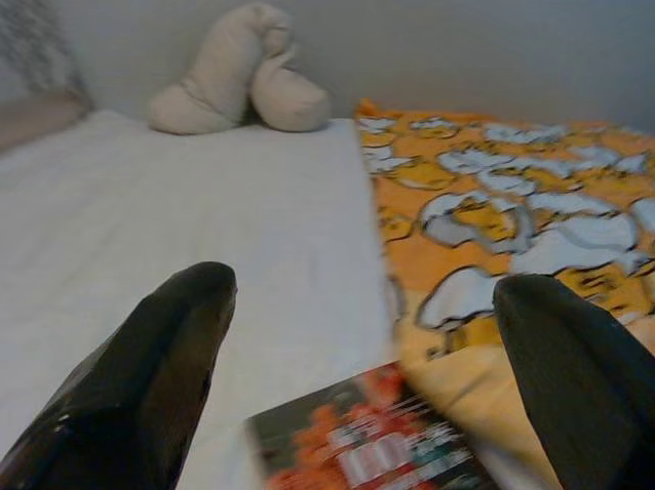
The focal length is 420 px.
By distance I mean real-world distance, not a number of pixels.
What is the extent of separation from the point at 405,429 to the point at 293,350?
0.130 m

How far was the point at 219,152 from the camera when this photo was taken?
0.886 metres

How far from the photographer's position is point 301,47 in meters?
1.110

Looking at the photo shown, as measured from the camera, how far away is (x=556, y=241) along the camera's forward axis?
1.798 ft

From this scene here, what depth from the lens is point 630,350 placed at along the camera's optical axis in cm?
6.5

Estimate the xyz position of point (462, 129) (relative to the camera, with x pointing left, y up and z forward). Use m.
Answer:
(-0.334, 0.286, 1.034)

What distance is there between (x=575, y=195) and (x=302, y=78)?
67.6 cm

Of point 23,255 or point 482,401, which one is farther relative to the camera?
point 23,255

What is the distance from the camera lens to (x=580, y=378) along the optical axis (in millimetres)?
69

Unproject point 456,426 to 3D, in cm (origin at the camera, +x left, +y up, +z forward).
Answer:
(-9.1, -13.0, 29.7)

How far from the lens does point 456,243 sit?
534mm

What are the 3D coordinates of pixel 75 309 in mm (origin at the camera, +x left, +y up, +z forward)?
(263, -67, 437)

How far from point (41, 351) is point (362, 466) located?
310mm

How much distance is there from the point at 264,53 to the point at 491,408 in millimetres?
964

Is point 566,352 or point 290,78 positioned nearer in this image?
point 566,352

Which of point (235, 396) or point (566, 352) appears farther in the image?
point (235, 396)

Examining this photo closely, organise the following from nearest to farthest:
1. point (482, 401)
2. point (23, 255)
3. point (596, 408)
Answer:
1. point (596, 408)
2. point (482, 401)
3. point (23, 255)

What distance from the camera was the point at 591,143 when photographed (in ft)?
3.143

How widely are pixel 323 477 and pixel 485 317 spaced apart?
0.210 meters

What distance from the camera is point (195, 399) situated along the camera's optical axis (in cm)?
8.2

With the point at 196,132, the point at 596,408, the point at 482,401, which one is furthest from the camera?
the point at 196,132

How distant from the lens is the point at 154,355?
6.3 cm

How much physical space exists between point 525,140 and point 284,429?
0.909 m
